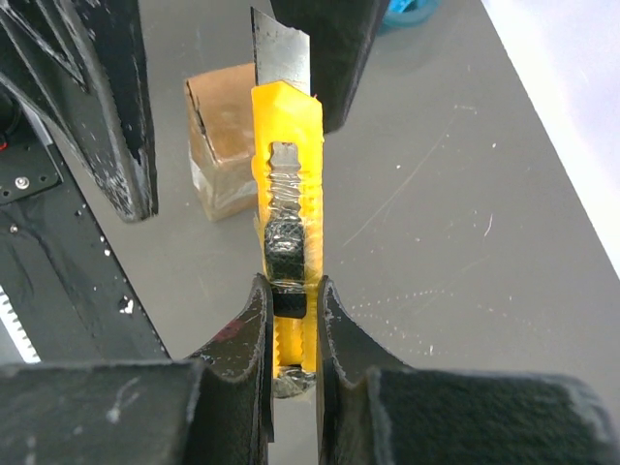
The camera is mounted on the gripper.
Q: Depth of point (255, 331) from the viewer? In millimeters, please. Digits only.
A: 92
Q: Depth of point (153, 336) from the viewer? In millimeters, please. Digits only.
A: 452
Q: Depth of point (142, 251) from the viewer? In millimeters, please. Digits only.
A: 461
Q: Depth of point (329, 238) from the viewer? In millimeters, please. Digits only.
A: 530
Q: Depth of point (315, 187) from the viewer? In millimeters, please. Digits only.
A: 126
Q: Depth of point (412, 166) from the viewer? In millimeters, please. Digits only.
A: 581
